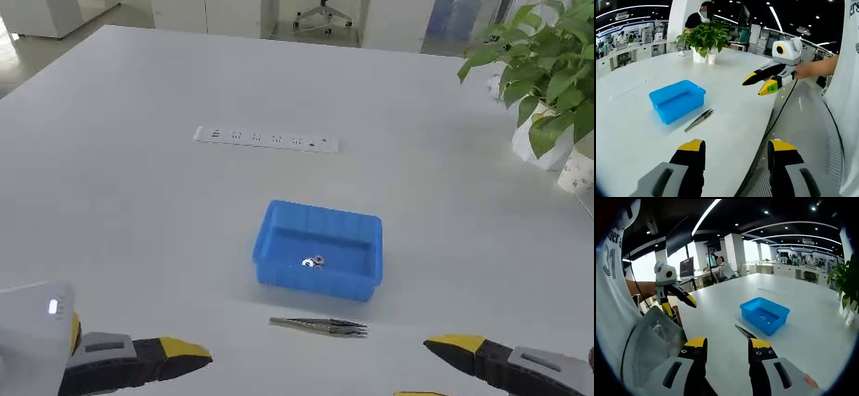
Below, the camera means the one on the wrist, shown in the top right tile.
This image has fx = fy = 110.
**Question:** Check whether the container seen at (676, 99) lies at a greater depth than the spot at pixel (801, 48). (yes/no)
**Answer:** Yes

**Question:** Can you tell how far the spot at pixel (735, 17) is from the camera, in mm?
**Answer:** The depth is 4366 millimetres.

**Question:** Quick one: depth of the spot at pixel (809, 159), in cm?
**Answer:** I'd estimate 19.4 centimetres.

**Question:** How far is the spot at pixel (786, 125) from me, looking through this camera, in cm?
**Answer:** Its depth is about 30.3 centimetres.

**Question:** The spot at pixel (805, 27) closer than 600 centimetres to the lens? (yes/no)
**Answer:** Yes

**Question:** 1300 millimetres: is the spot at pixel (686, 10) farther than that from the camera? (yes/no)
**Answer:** Yes

